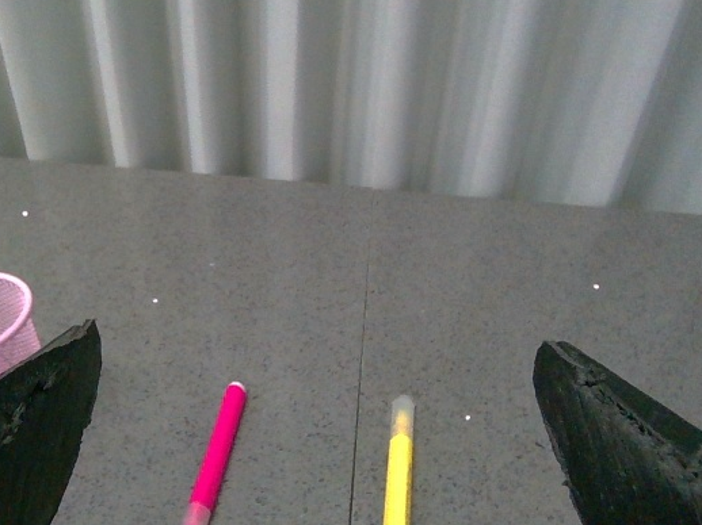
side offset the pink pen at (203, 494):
left by 2 in
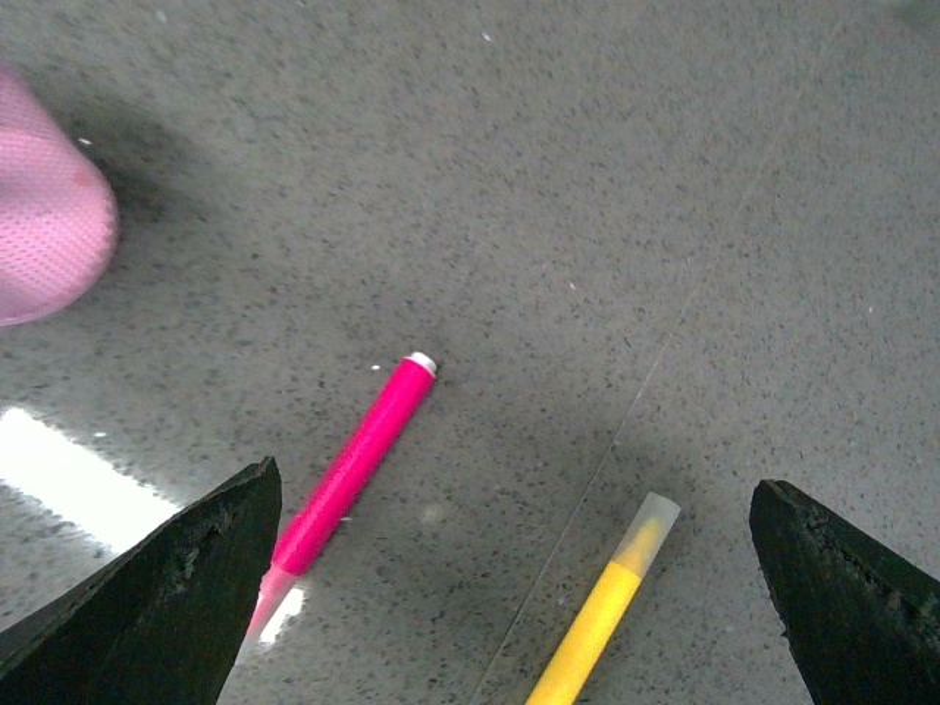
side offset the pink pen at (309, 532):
left by 3 in
